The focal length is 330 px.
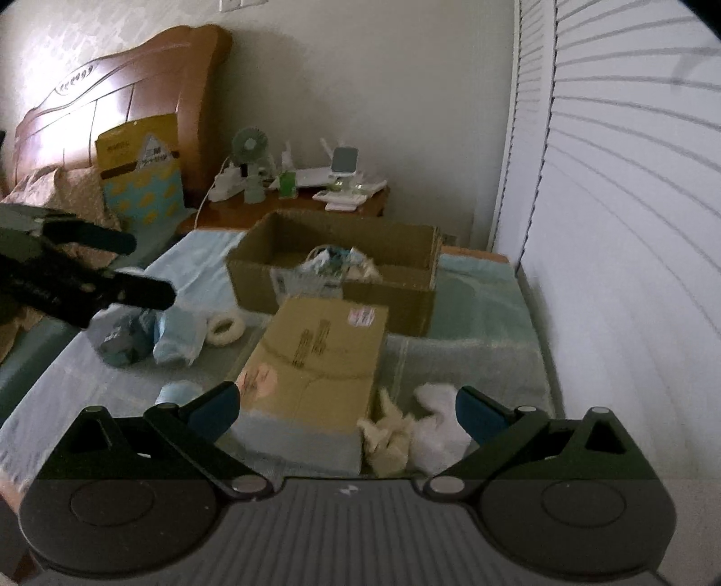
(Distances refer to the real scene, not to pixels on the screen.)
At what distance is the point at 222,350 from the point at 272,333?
102 mm

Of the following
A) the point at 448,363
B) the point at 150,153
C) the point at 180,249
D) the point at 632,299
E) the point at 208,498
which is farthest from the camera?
the point at 150,153

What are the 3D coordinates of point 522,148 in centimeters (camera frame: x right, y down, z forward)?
(38.3, -36.3, 61.5)

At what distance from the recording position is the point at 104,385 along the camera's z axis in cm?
28.1

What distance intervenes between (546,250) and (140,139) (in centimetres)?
96.1

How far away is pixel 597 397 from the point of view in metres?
0.213

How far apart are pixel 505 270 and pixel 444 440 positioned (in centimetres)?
32.1

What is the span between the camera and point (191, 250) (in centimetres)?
51.0

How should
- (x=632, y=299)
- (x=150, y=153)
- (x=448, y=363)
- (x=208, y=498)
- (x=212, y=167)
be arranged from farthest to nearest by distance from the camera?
(x=212, y=167)
(x=150, y=153)
(x=448, y=363)
(x=632, y=299)
(x=208, y=498)

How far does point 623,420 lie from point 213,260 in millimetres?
535

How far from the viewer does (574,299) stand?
28.7 centimetres

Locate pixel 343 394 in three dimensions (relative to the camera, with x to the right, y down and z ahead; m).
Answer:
(-0.005, 0.054, 0.212)

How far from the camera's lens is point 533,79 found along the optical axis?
49.3 cm

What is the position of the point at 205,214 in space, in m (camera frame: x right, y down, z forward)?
(-0.381, -0.252, 0.790)

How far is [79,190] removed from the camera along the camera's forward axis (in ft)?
2.091

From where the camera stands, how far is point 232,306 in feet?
1.279

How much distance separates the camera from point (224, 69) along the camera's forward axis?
2.709 ft

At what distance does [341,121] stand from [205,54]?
1.586 ft

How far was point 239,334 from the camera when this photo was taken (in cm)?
33.6

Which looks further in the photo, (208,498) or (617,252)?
(617,252)

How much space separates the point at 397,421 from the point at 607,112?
1.090 feet

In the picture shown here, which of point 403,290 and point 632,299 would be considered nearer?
point 632,299

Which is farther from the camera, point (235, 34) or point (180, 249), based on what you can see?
point (235, 34)
